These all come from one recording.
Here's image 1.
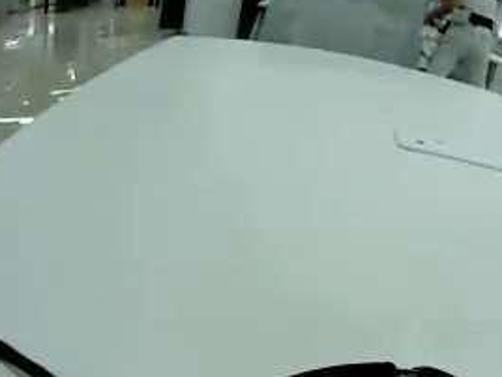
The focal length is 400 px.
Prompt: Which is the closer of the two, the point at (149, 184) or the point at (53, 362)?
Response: It looks like the point at (53, 362) is nearer.

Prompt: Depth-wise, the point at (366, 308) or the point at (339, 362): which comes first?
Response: Pretty sure it's the point at (339, 362).

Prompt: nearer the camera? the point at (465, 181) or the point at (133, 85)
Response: The point at (465, 181).

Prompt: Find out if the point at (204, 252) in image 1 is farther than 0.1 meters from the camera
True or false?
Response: true

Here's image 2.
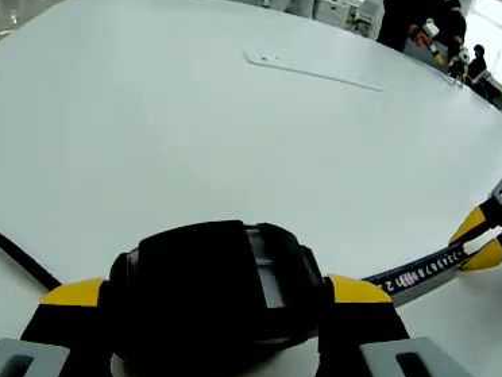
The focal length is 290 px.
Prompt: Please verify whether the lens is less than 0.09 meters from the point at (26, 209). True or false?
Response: false

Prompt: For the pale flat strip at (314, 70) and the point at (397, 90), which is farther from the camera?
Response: It would be the point at (397, 90).

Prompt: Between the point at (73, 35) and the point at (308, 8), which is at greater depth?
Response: It's the point at (308, 8).

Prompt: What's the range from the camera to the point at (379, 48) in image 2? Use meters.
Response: Close to 0.988 meters.

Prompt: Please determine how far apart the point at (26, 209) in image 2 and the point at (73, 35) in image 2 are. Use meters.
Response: Just about 0.375 meters.

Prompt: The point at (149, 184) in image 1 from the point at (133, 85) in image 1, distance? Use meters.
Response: ~0.307 meters

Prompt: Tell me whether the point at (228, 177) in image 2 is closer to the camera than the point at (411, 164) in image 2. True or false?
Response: true

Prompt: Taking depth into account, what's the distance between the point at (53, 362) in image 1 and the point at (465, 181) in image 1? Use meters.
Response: Looks like 0.412 meters.

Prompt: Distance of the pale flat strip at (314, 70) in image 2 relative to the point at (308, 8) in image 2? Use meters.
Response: Around 2.234 meters, point to point.

